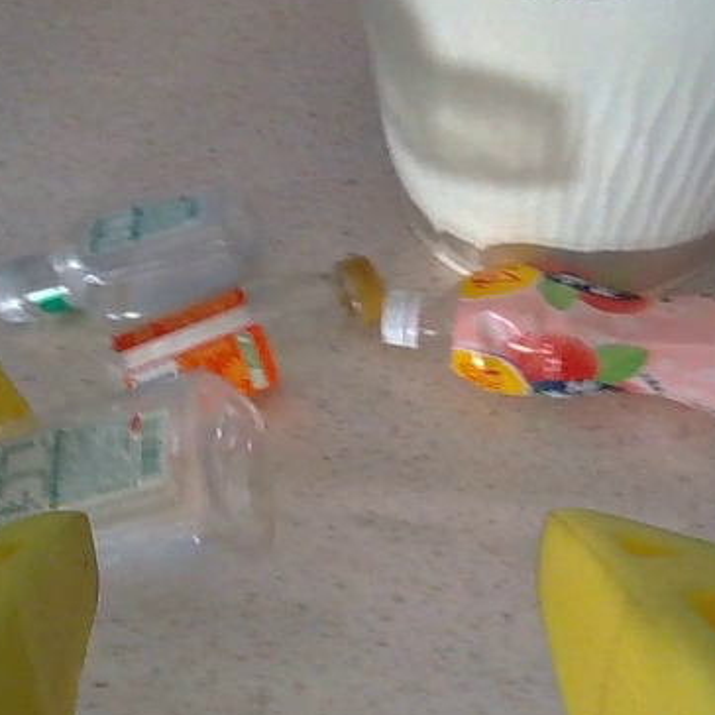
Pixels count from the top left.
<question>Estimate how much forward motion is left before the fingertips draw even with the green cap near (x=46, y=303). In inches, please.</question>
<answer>Around 13.6 in to go.</answer>
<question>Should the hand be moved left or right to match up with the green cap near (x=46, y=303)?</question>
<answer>Left, no doubt.</answer>
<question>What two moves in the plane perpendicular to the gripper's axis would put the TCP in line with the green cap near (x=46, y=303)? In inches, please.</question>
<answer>Go 6.4 in to the left and 6.3 in down.</answer>
